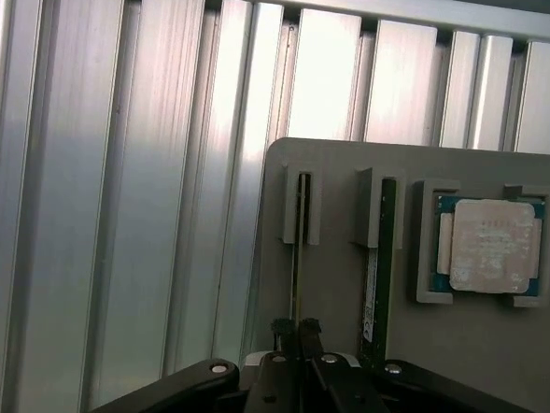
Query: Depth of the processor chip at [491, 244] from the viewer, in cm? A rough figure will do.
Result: Approximately 17 cm.
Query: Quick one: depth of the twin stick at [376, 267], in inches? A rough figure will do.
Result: Approximately 7 in.
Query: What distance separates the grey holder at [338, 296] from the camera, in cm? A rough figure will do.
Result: Approximately 18 cm.
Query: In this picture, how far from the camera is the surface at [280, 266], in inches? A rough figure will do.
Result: Approximately 7 in.
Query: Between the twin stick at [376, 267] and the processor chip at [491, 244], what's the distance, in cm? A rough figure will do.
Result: Approximately 6 cm.
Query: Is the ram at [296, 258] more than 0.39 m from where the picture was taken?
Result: No.
